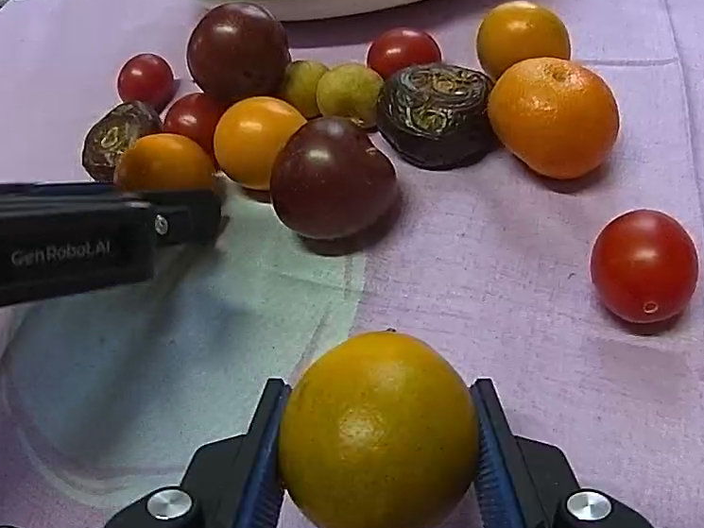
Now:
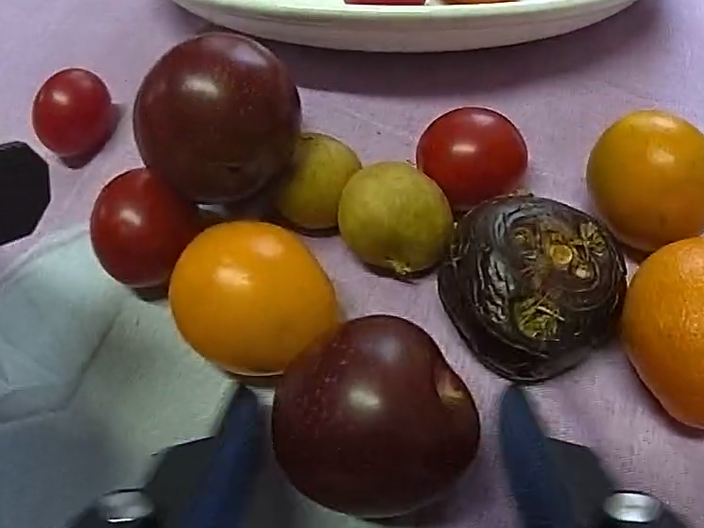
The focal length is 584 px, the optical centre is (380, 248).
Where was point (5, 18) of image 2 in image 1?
[78, 47]
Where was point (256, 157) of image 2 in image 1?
[261, 66]
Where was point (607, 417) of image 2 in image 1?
[498, 186]
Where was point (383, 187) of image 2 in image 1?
[338, 73]
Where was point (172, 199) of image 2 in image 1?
[214, 104]
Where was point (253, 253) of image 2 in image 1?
[261, 110]
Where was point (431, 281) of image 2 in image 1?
[380, 132]
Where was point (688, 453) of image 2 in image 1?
[561, 202]
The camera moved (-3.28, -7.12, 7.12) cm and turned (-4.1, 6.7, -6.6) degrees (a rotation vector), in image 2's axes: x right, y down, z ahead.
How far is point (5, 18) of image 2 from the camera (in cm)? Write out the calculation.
Same point in image 1: (78, 47)
Lens distortion: too large to triangulate
Depth by eye ≈ 26.0 cm
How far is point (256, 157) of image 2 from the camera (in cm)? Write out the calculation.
Same point in image 1: (261, 66)
Lens distortion: too large to triangulate
Depth by eye ≈ 13.1 cm
